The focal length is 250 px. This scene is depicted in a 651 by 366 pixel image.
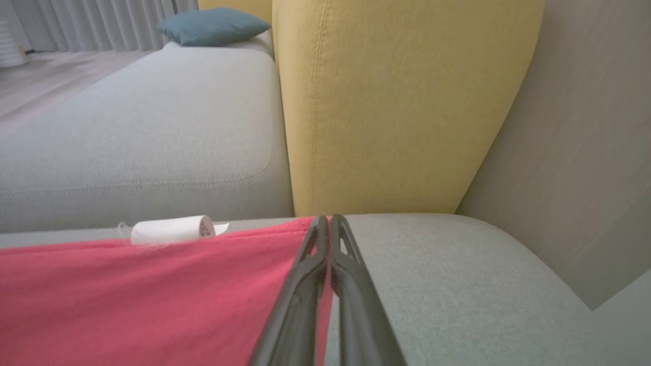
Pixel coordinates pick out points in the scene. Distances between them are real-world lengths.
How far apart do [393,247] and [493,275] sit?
102mm

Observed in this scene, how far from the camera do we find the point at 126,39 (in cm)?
272.2

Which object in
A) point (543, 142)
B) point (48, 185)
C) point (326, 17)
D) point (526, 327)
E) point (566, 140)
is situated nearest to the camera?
point (526, 327)

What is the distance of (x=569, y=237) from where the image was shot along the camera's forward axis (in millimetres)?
303

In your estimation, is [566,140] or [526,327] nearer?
[526,327]

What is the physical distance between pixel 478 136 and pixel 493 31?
133mm

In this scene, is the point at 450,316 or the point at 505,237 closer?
the point at 450,316

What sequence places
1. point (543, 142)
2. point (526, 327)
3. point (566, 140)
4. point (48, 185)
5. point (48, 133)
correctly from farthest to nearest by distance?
point (48, 133), point (48, 185), point (543, 142), point (566, 140), point (526, 327)

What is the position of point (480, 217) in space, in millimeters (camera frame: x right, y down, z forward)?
(271, 24, 434)

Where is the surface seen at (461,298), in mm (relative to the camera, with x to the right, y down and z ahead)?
(122, 86, 224)

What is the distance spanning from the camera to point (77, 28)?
2563mm

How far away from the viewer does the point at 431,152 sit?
14.00 inches

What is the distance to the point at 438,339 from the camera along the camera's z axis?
190 millimetres

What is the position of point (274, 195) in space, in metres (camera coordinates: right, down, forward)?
(-0.093, -0.014, 0.453)

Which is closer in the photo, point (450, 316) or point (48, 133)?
point (450, 316)

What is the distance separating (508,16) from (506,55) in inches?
1.60

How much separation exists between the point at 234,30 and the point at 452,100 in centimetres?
133.8

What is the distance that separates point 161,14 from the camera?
2645 mm

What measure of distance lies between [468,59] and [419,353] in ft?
1.009

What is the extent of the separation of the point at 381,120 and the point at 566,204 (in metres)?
0.255

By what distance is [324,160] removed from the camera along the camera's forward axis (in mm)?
350

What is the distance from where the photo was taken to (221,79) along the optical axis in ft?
2.417

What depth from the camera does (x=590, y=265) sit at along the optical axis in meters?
0.290
